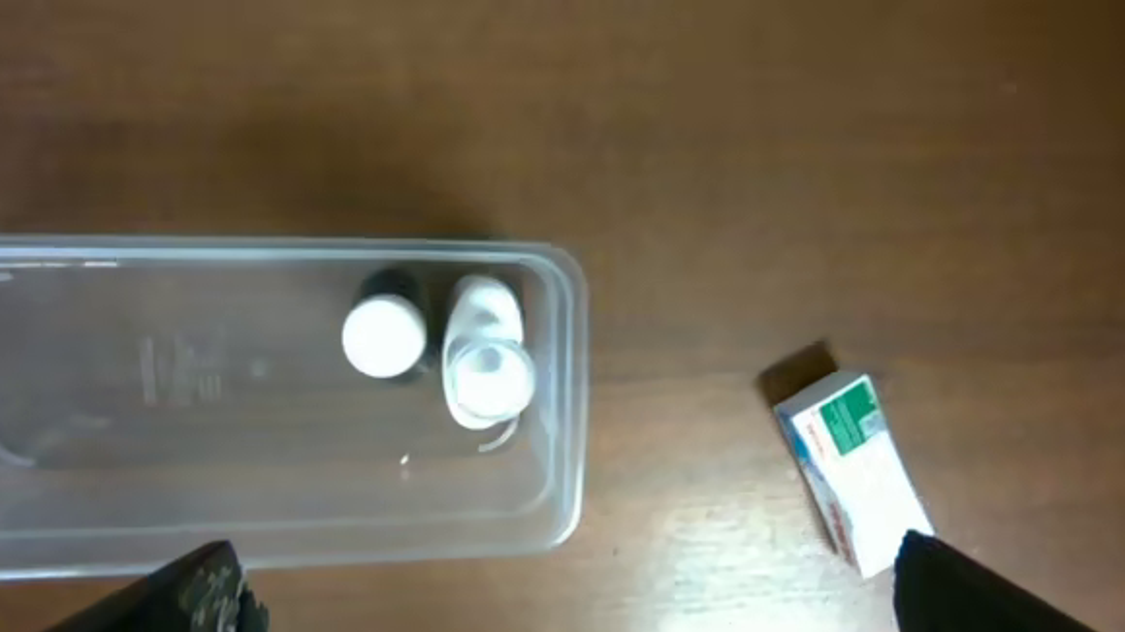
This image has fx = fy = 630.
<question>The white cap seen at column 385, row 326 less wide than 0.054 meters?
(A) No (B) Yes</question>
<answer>(B)</answer>
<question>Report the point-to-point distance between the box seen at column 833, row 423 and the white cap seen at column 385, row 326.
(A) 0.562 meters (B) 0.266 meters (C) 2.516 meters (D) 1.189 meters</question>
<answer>(B)</answer>
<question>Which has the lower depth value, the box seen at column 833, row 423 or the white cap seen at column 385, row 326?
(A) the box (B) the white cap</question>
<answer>(B)</answer>
